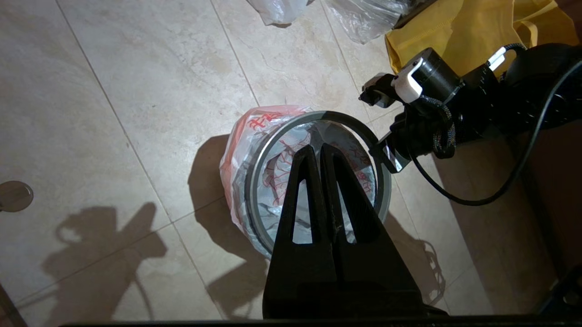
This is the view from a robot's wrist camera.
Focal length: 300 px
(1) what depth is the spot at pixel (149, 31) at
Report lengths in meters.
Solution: about 0.680 m
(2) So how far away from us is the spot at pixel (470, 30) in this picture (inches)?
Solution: about 28.9 in
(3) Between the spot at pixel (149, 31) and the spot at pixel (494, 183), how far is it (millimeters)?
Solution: about 1200 mm
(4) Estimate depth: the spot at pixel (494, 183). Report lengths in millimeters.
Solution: about 1068 mm
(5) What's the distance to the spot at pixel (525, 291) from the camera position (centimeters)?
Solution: about 108.7 cm
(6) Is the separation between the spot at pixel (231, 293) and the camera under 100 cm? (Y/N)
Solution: Y
